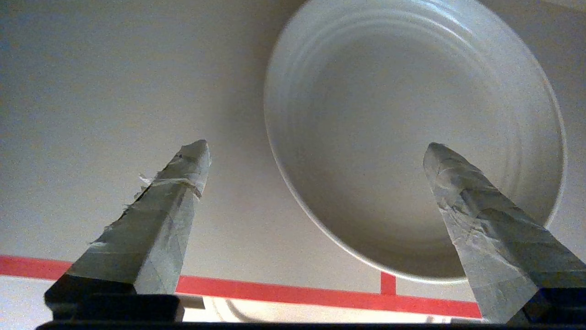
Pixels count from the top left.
- At what distance from the camera does the spot at pixel 37,80 appear in cm? Digits only.
= 15.8
- Check which of the spot at pixel 307,285 and the spot at pixel 417,156 is farther from the camera.
= spot at pixel 417,156
- Between the spot at pixel 300,17 and the spot at pixel 105,151, which is further from where the shot was taken?
= spot at pixel 300,17
- Find the depth of the spot at pixel 252,180. (in cm) Digits only.
= 16.5
- Need depth of the spot at pixel 153,121 from the camera. (in cm) Digits only.
= 16.4
